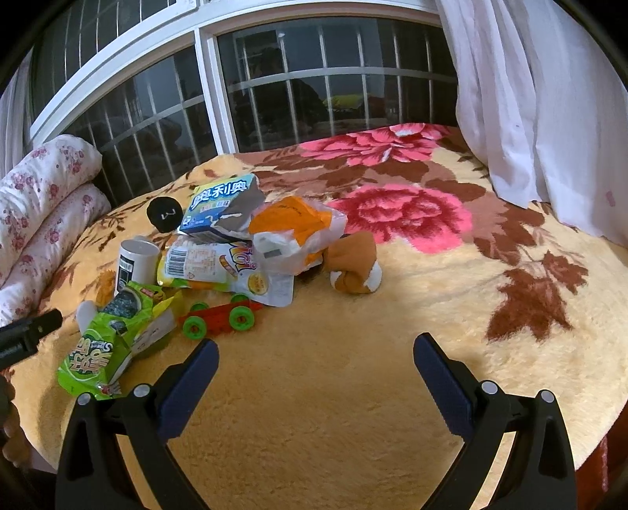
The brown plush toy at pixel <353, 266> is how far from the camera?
~180 mm

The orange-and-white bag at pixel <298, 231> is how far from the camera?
~178 mm

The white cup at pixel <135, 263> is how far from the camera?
~177 mm

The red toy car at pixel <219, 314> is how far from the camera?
~175 mm

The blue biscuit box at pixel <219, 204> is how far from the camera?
~196 mm

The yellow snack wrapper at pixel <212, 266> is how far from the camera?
~203 mm

